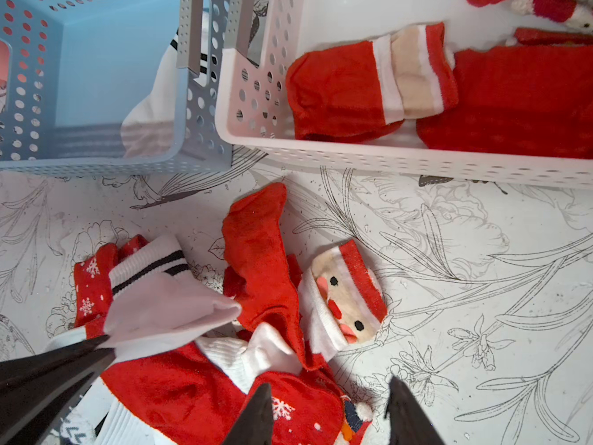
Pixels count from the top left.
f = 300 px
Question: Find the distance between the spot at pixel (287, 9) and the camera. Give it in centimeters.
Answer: 27.4 centimeters.

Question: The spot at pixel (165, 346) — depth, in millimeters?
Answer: 214 millimeters.

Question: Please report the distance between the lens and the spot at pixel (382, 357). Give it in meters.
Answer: 0.246 meters.

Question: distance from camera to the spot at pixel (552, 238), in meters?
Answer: 0.203 meters.

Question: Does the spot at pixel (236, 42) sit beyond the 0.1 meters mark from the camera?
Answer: Yes.

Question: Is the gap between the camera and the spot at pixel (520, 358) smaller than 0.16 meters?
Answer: No.

